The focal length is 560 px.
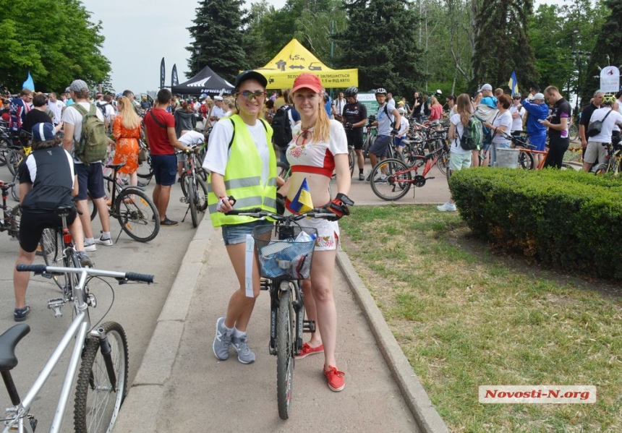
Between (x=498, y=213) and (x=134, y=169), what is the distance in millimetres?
5724

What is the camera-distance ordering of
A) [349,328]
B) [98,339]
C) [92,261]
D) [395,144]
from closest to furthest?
1. [98,339]
2. [349,328]
3. [92,261]
4. [395,144]

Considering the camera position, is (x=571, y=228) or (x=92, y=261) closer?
(x=571, y=228)

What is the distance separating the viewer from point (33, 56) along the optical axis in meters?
43.2

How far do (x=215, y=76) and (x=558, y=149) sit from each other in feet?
54.5

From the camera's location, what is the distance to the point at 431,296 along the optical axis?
204 inches

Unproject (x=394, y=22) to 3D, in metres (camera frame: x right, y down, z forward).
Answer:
(5.72, -13.27, 38.22)

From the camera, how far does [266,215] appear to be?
3.32 metres

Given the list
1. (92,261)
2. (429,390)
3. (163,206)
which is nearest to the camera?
(429,390)

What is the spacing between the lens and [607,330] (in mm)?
4316

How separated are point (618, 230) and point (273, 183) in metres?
3.15

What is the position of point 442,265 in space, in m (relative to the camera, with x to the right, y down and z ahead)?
(1.42, 0.53, 6.05)

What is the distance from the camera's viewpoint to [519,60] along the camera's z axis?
40969 millimetres

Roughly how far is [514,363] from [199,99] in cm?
3767

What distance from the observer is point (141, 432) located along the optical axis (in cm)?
326

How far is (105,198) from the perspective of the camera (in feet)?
23.8

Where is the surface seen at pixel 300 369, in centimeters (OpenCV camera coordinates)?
(-8, 111, 402)

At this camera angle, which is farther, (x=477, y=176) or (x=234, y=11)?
(x=234, y=11)

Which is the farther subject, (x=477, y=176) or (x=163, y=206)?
(x=163, y=206)

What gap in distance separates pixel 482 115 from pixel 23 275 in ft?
29.2

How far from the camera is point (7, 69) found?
4369cm

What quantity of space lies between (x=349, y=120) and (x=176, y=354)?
862cm

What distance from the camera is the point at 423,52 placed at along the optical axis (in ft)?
129
